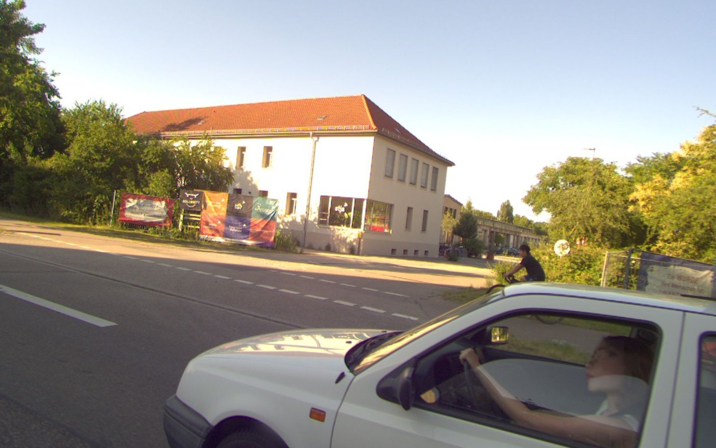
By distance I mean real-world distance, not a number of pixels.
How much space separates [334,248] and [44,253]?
2339 centimetres

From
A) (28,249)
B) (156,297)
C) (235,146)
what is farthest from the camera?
(235,146)

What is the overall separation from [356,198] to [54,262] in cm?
2415

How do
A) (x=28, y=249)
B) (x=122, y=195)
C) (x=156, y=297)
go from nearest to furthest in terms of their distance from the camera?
(x=156, y=297)
(x=28, y=249)
(x=122, y=195)

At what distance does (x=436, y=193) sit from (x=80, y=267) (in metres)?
35.5

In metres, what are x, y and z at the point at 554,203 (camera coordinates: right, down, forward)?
(9.63, -0.97, 24.90)

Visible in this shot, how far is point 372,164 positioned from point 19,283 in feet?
89.1

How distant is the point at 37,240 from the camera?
14.9m

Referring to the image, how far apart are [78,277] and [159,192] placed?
16328 mm

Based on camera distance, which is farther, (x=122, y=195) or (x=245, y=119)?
(x=245, y=119)

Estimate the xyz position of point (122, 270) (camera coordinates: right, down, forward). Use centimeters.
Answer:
(-561, 107, 1107)

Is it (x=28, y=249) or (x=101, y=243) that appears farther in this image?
(x=101, y=243)

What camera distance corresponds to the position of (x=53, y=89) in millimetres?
33894

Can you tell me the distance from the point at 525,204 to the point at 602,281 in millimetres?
10826

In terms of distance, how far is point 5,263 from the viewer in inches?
383

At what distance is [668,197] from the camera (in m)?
16.1

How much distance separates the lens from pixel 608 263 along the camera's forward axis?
16.9 meters

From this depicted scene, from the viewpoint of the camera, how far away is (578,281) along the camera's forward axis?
57.7 feet

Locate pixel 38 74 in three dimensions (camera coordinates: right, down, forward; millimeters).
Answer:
(-22680, -10228, 32522)

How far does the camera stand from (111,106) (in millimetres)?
28104

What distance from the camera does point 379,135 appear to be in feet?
110

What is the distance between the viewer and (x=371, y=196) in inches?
1333

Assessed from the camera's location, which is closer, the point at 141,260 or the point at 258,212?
the point at 141,260
